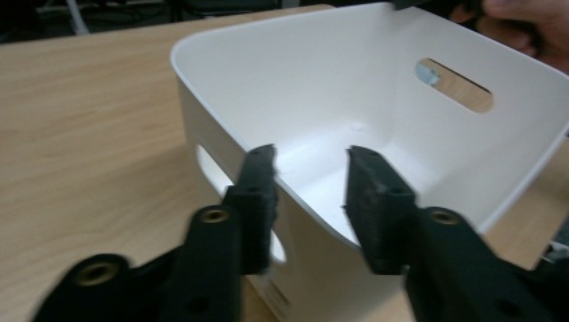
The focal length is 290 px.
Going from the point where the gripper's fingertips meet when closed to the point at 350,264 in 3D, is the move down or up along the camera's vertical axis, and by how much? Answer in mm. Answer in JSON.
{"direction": "down", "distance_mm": 25}

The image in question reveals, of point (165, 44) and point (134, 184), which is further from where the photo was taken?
point (165, 44)

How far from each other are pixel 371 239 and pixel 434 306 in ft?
0.07

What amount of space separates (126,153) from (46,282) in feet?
0.43

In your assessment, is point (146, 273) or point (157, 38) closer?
point (146, 273)

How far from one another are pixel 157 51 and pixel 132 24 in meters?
1.61

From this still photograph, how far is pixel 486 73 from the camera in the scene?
0.884 ft

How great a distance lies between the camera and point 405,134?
336 millimetres

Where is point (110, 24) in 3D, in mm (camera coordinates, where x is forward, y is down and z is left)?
(1693, -802, 1019)

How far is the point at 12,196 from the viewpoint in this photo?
24.9cm

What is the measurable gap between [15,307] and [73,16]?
5.941 feet

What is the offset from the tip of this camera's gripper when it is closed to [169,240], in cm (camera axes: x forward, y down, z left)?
(12.9, 5.9, 10.5)

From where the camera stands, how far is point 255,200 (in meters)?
0.08

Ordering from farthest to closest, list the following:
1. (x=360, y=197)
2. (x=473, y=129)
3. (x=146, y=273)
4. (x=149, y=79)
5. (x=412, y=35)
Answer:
1. (x=149, y=79)
2. (x=412, y=35)
3. (x=473, y=129)
4. (x=360, y=197)
5. (x=146, y=273)

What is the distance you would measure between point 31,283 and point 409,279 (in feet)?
0.84

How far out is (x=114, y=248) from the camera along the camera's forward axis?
231 mm

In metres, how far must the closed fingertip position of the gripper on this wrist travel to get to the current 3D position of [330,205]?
0.16

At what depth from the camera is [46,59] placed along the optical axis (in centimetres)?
39.0

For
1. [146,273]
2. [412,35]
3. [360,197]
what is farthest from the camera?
[412,35]

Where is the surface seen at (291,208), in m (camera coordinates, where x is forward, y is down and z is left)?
(0.098, 0.016, -0.002)

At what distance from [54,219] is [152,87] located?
0.662ft

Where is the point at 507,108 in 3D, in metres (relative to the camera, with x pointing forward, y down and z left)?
(0.257, -0.048, -0.198)

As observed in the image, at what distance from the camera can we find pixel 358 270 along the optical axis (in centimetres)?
9.2

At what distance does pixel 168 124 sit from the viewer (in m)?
0.34

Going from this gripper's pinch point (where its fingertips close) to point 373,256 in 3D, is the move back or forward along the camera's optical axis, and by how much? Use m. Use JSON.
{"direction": "back", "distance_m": 0.036}

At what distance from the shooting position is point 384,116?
13.58 inches

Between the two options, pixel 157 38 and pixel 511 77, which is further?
pixel 157 38
